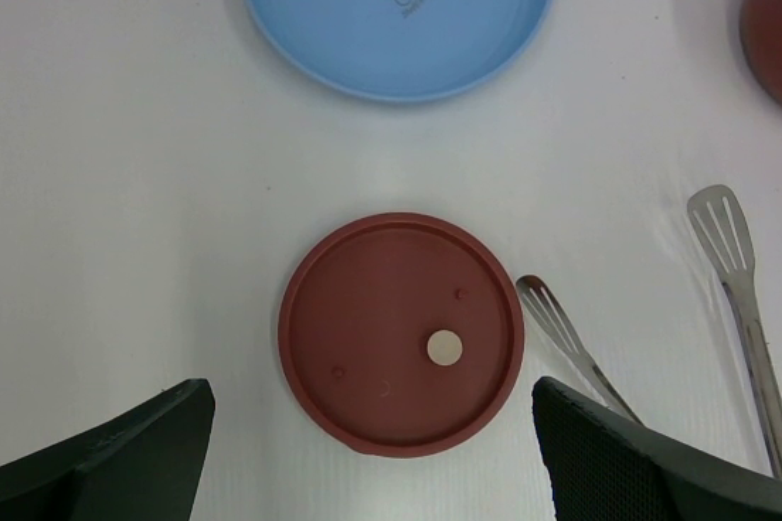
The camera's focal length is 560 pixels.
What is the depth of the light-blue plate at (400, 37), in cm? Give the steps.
Actual span ≈ 16.2 cm
Edges: (268, 41), (529, 41)
Apparent span = 529 - 268 = 261 px
Depth = focal length · actual span / apparent span = 560 · 16.2 / 261 = 34.8 cm
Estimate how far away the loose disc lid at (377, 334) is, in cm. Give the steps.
Actual span ≈ 14.3 cm
Edges: (278, 334), (523, 334)
Apparent span = 523 - 278 = 245 px
Depth = focal length · actual span / apparent span = 560 · 14.3 / 245 = 32.7 cm
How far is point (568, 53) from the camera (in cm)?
36.1
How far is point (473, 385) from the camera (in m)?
0.326
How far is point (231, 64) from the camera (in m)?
0.348
